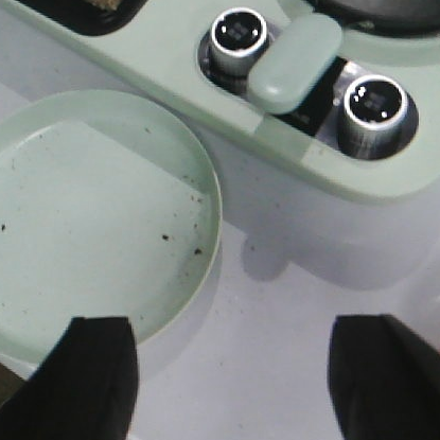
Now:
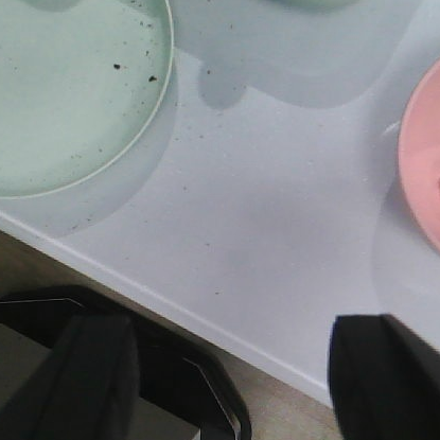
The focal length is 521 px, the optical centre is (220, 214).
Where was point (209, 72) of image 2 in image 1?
[253, 248]
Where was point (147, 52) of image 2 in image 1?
[195, 225]
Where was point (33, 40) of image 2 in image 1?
[89, 206]
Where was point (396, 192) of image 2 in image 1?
hidden
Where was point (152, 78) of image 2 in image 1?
[197, 251]
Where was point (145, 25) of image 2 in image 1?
[195, 200]
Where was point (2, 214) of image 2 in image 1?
hidden
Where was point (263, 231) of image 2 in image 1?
[299, 418]
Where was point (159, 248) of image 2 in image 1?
[192, 427]
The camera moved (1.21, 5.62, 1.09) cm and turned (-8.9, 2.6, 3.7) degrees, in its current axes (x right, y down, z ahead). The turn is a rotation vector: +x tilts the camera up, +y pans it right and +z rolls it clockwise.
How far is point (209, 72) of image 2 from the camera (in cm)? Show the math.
In image 1: (253, 248)
Lens distortion: small
With the camera's turn undone = (253, 248) rotated by (8.9, -2.6, -3.7) degrees = (229, 166)
Parallax in y = 166 - 72 = 94 px
Pixels from centre = 166 - 214 = -48 px
Depth = (focal length × move down - pixels from centre × move ahead) / parallax = (521 × 5.62 - (-48) × 1.09) / 94 = (2928.02 - (-52.32)) / 94 = 2980.34 / 94 = 31.7 cm
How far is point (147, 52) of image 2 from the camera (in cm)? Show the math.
In image 1: (195, 225)
Lens distortion: small
With the camera's turn undone = (195, 225) rotated by (8.9, -2.6, -3.7) degrees = (169, 146)
Parallax in y = 146 - 52 = 94 px
Pixels from centre = 146 - 214 = -68 px
Depth = (focal length × move down - pixels from centre × move ahead) / parallax = (521 × 5.62 - (-68) × 1.09) / 94 = (2928.02 - (-74.12)) / 94 = 3002.14 / 94 = 31.9 cm
